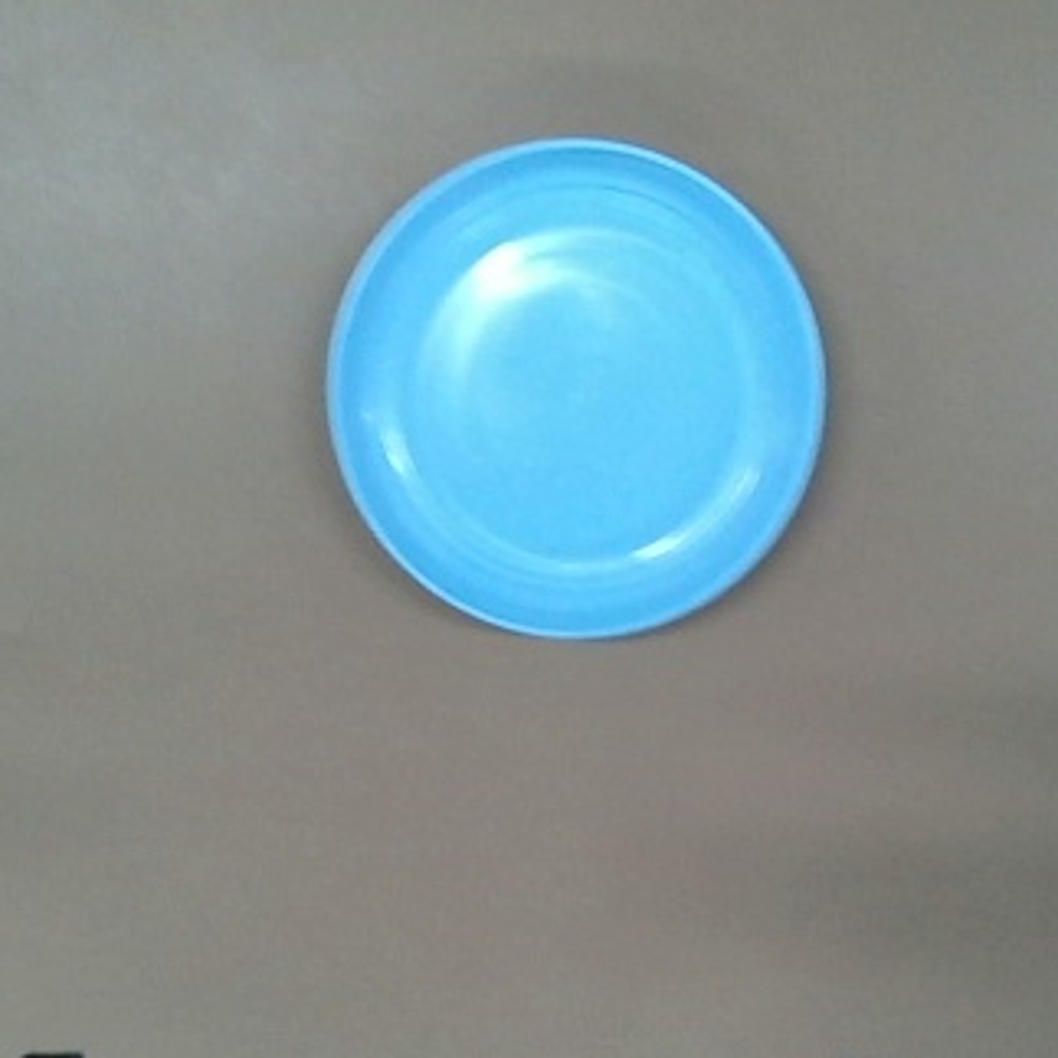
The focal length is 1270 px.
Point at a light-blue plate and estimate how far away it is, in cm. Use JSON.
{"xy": [574, 378], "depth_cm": 52.8}
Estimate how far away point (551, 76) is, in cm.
51.4
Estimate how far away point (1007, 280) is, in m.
0.520
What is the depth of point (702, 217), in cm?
50.9
